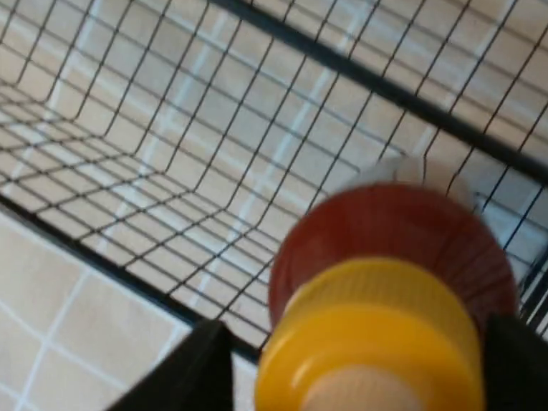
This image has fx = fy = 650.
How far does the camera sit from point (120, 83) (mm)? Answer in JSON.
Answer:
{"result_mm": 297}
How far does the camera sit from point (410, 54) (mm)? Answer in JSON.
Answer:
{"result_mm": 270}
How far does the camera sit from the yellow cap at (369, 351) (mm)? Answer in JSON.
Answer:
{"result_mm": 87}
How far does the camera sit from point (129, 185) (mm)? Answer in JSON.
Answer:
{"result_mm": 294}
How far does the camera sit from point (480, 4) (mm)? Answer in JSON.
Answer:
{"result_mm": 261}
How far does the camera sit from point (140, 225) (mm)? Answer in JSON.
Answer:
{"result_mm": 307}
